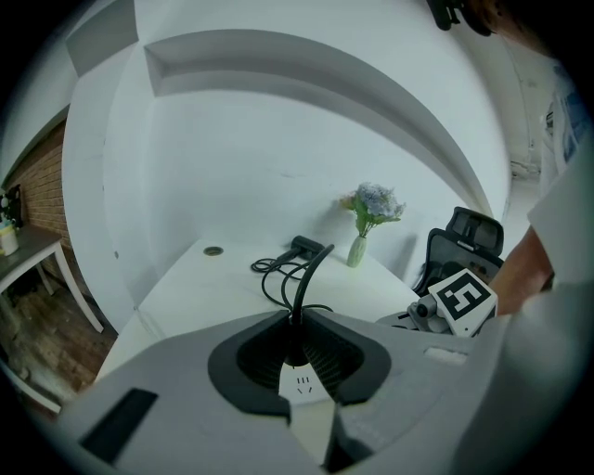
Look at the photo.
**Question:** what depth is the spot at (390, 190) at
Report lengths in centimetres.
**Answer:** About 37.6 centimetres.

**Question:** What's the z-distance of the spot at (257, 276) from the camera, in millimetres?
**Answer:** About 392 millimetres.

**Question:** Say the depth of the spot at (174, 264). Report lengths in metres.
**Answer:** About 0.340 metres.

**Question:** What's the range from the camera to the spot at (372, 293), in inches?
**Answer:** About 15.7 inches.

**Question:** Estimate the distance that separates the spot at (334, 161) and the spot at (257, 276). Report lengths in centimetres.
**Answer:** About 51.4 centimetres.

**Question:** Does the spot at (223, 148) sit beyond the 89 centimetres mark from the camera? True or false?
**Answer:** False.

